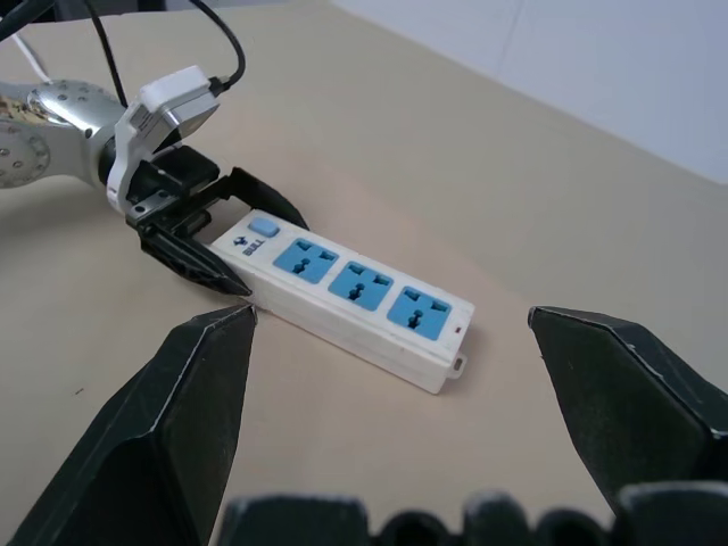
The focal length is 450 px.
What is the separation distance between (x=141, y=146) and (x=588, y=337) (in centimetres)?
28.1

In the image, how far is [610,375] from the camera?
0.074 meters

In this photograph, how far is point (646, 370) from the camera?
0.219ft

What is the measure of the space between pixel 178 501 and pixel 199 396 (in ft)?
0.048

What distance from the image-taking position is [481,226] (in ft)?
1.373

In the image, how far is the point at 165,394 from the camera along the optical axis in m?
0.063

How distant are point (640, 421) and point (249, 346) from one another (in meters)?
0.078

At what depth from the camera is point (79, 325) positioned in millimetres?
276

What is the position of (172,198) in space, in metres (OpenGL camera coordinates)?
(-0.122, 0.048, -0.293)

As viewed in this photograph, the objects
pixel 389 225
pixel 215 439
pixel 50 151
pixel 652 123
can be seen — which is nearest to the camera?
pixel 215 439

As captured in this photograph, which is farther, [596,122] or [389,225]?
[596,122]

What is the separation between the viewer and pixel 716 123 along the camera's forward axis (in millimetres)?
522

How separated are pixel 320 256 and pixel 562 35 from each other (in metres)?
0.515

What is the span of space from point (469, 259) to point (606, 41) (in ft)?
1.306

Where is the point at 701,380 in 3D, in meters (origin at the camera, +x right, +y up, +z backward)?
(0.050, -0.016, -0.064)

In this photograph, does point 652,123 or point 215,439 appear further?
point 652,123

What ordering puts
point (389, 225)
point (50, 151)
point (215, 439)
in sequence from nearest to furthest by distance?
point (215, 439)
point (50, 151)
point (389, 225)

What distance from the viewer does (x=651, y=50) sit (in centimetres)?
53.1

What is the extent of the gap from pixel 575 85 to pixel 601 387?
64.5 cm

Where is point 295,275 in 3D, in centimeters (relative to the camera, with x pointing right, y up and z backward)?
(-4.0, -0.2, -28.8)

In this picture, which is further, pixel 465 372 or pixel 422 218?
pixel 422 218

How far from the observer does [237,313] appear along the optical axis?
93 millimetres

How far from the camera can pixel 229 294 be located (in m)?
0.294
